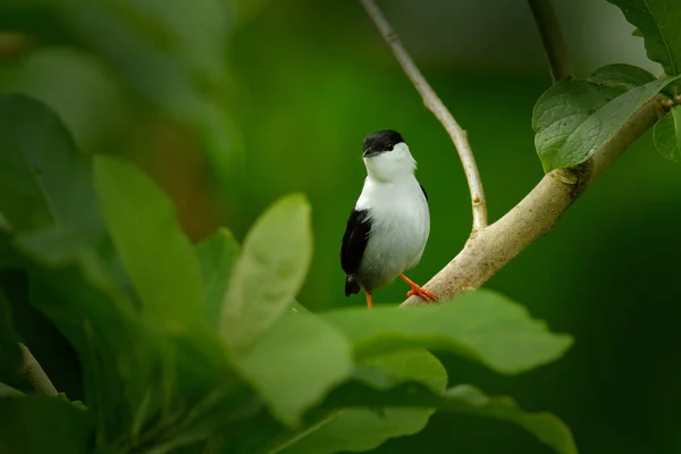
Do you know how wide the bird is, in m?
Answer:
0.043 m
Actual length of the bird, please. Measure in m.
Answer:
0.096 m
